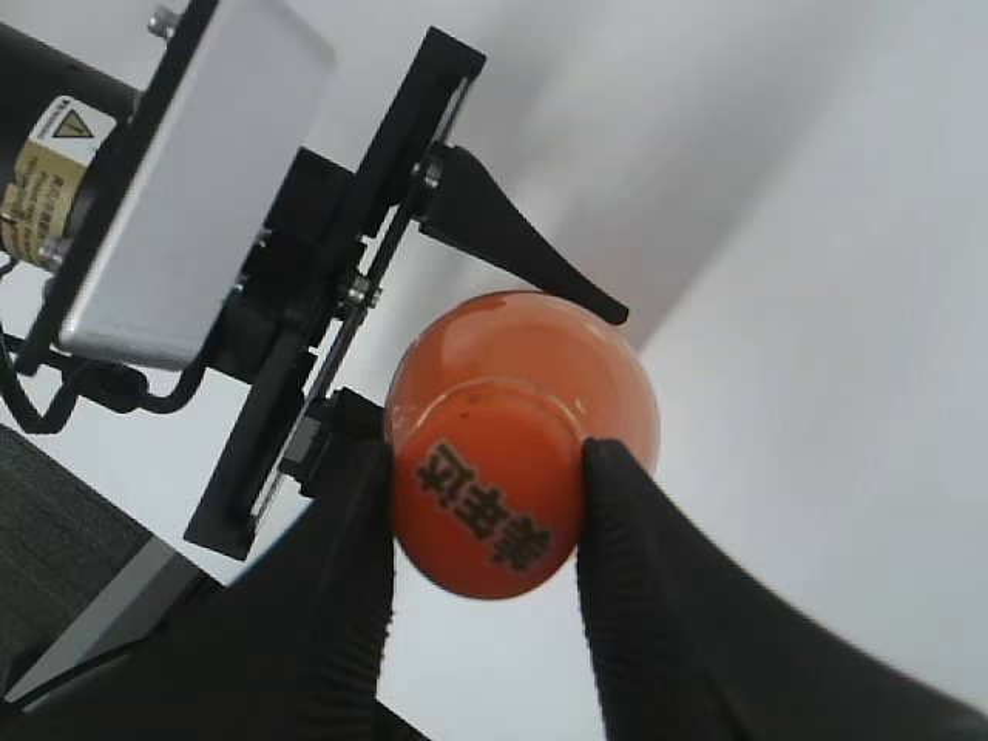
Distance from the claw tips to the cap at (485, 508) is estimated at 10 mm.
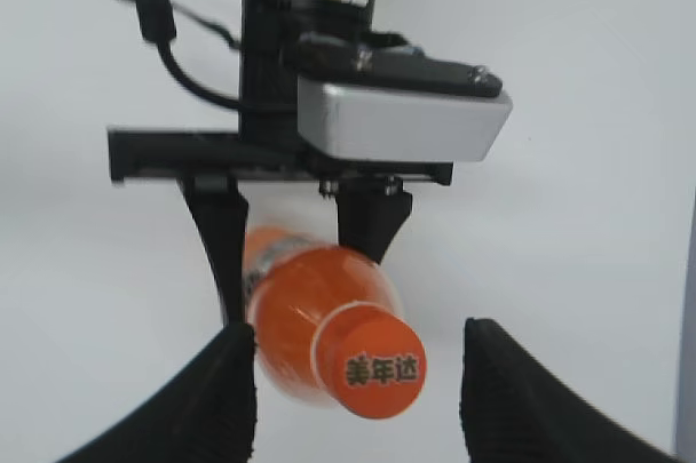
Distance from the claw tips to the cap at (373, 364) is estimated at 41 mm.
